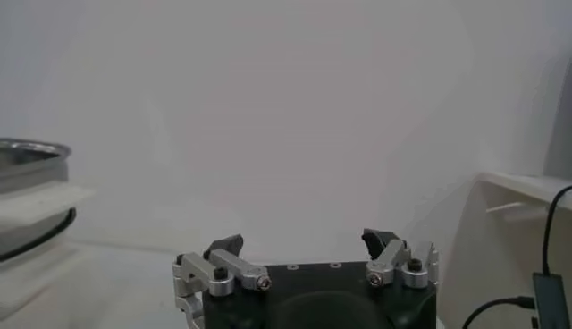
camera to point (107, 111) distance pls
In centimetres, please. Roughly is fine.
55 cm

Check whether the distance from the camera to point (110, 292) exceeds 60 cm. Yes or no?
no

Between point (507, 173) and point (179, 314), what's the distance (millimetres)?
598 mm

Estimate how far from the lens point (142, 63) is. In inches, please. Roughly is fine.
21 in

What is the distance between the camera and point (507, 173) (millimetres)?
529 mm

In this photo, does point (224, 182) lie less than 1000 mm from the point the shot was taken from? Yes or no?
yes

